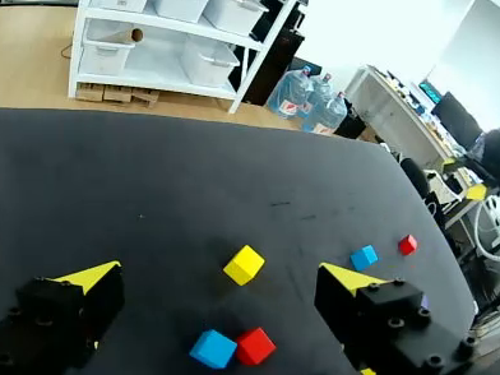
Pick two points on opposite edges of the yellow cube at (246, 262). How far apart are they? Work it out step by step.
Physical size ≈ 4.0 cm
Endpoints: (233, 278), (256, 252)
Apparent size = √((256 − 233)² + (278 − 252)²) = 35 px
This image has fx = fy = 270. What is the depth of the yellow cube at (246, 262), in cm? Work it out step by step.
Distance = focal length × physical size / apparent size = 270 × 4.0 / 35 = 30.9 cm
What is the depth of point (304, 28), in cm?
197.6
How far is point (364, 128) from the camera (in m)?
2.38
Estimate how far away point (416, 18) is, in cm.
194.6
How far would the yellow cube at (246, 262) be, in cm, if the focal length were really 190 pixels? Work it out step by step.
Distance = focal length × physical size / apparent size = 190 × 4.0 / 35 = 21.7 cm
